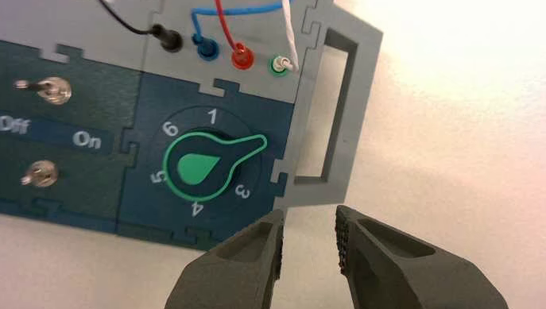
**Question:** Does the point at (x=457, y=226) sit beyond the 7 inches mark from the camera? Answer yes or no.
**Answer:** Yes.

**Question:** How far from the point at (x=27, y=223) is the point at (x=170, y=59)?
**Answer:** Approximately 8.7 inches.

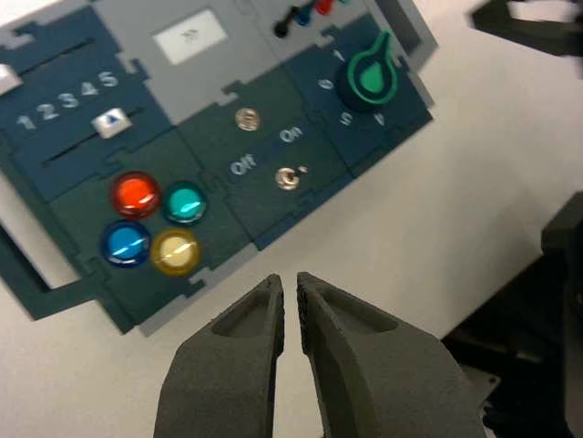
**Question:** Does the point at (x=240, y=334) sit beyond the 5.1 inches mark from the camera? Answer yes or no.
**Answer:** No.

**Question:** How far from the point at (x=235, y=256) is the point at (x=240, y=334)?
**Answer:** Approximately 8.0 inches.

